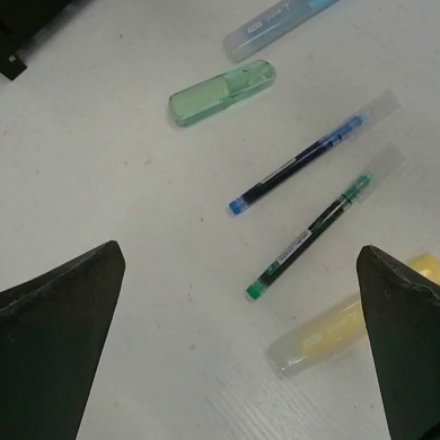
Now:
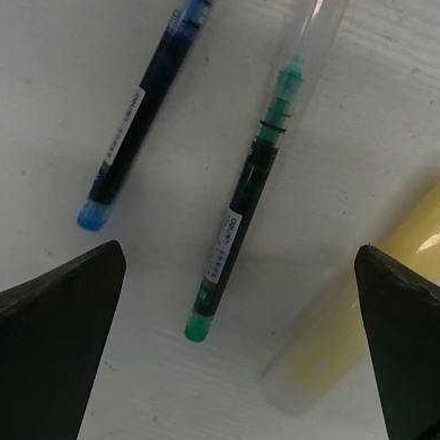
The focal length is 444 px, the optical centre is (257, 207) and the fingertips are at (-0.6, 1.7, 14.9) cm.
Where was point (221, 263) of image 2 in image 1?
[289, 254]
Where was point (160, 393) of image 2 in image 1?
[207, 328]
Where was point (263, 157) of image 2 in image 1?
[336, 210]
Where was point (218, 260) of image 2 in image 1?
[288, 251]
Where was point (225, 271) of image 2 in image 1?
[289, 259]
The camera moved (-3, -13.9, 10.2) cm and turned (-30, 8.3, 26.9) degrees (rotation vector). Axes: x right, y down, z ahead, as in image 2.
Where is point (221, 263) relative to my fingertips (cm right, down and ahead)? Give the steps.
In image 1: (289, 254)
Lens distortion: small
With the camera's turn undone = (289, 254) rotated by (30, -8.3, -26.9) degrees = (187, 13)
Parallax in y = 13 - 263 = -250 px
Pixels from centre = 13 - 207 = -194 px
Depth = (focal length * move down - pixels from centre * move ahead) / parallax = (444 * (-13.9) - (-194) * 10.2) / (-250) = (-6171.6 - (-1978.8)) / (-250) = -4192.8 / (-250) = 16.8 cm
Right of the camera = (x - centre x) * depth / focal length = (221 - 257) * 16.8 / 444 = -1.4 cm
Down from the camera = (y - centre y) * depth / focal length = (263 - 207) * 16.8 / 444 = 2.1 cm
Offset = (right, down, depth) - fingertips = (-1.4, 2.1, 16.8) - (-0.6, 1.7, 14.9) = (-0.8, 0.4, 1.9) cm
Between the fingers? maybe
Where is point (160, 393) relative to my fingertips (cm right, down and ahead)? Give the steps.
In image 1: (207, 328)
Lens distortion: small
With the camera's turn undone = (207, 328) rotated by (30, -8.3, -26.9) degrees = (149, 124)
Parallax in y = 124 - 393 = -269 px
Pixels from centre = 124 - 207 = -83 px
Depth = (focal length * move down - pixels from centre * move ahead) / parallax = (444 * (-13.9) - (-83) * 10.2) / (-269) = (-6171.6 - (-846.6)) / (-269) = -5325 / (-269) = 19.8 cm
Right of the camera = (x - centre x) * depth / focal length = (160 - 257) * 19.8 / 444 = -4.3 cm
Down from the camera = (y - centre y) * depth / focal length = (393 - 207) * 19.8 / 444 = 8.3 cm
Offset = (right, down, depth) - fingertips = (-4.3, 8.3, 19.8) - (-0.6, 1.7, 14.9) = (-3.7, 6.6, 4.9) cm
Between the fingers? no
